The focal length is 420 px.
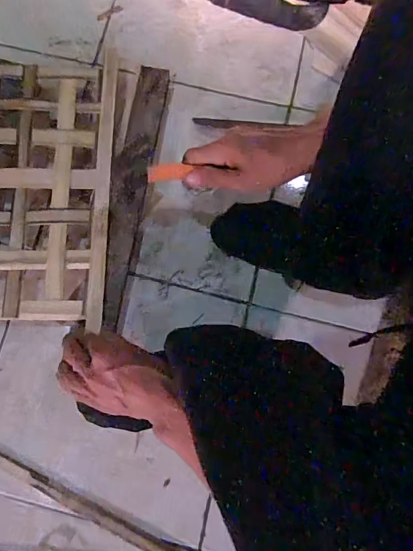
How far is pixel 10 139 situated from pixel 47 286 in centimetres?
20.1

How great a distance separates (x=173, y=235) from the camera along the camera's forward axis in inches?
22.47

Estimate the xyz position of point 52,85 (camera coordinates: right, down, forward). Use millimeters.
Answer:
(-207, -255, 526)

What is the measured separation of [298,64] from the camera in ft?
2.11

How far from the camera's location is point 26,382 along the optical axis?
0.49 m

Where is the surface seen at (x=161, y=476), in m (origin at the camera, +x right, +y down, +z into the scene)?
(-0.057, 0.241, 0.508)

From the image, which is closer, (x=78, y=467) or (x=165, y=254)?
(x=78, y=467)

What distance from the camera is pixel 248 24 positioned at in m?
0.64

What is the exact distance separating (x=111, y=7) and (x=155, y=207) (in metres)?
0.34

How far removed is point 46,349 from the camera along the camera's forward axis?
50.4 cm

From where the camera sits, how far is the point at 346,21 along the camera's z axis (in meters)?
0.65

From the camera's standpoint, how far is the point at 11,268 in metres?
0.48

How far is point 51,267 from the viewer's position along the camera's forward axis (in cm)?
48.6

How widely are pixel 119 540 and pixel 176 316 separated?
0.876ft

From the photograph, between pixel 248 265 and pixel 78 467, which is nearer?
pixel 78 467

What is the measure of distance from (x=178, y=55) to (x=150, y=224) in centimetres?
26.9

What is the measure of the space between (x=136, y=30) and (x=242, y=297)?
0.44 meters

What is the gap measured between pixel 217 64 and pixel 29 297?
0.44 metres

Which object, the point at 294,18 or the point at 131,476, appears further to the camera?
the point at 294,18

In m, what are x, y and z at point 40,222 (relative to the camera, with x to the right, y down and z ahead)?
(-0.207, -0.067, 0.491)

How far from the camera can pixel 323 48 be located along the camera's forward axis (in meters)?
0.65
